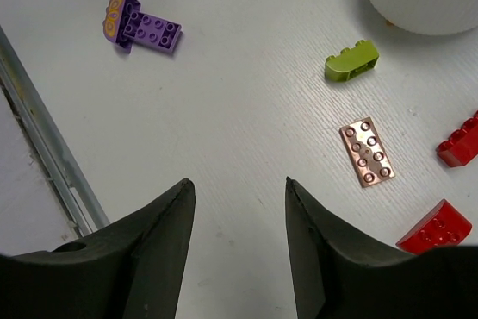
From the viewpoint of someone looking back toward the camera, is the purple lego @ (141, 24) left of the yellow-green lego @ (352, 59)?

no

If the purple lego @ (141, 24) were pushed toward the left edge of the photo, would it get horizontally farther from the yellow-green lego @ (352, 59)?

yes

